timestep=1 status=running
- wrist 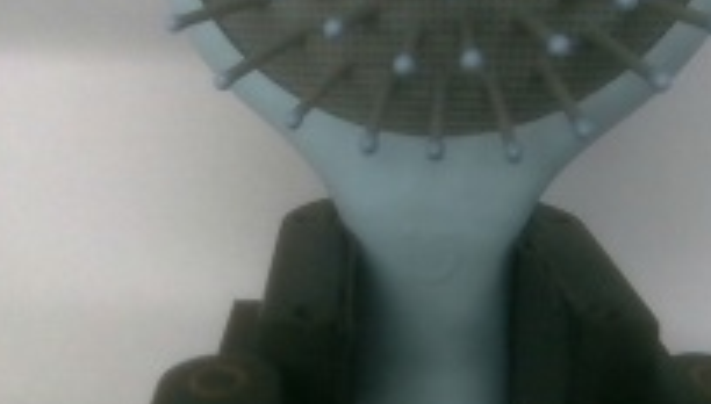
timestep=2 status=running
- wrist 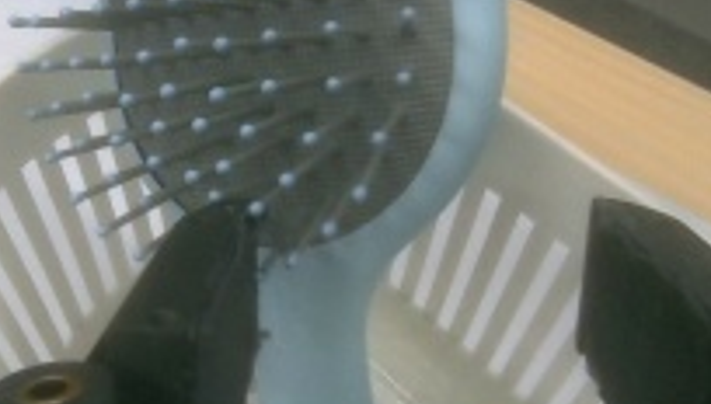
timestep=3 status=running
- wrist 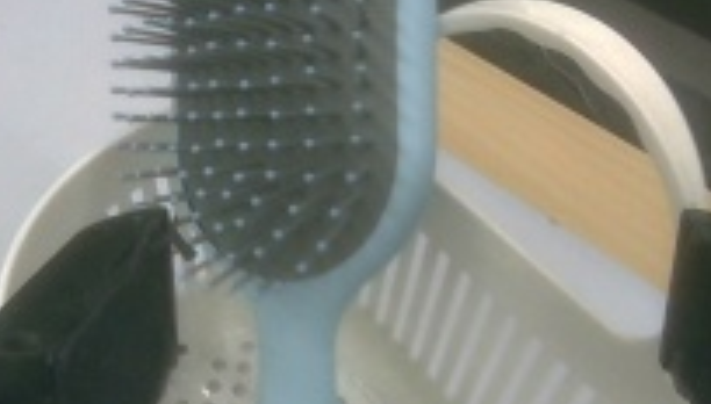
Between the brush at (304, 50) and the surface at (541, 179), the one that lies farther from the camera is the surface at (541, 179).
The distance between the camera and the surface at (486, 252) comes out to 187 mm.
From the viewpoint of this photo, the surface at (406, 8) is 150 mm away.
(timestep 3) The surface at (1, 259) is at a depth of 284 mm.
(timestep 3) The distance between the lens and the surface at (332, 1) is 150 mm.
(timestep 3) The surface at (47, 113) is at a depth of 338 mm.
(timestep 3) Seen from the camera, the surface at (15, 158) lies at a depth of 318 mm.
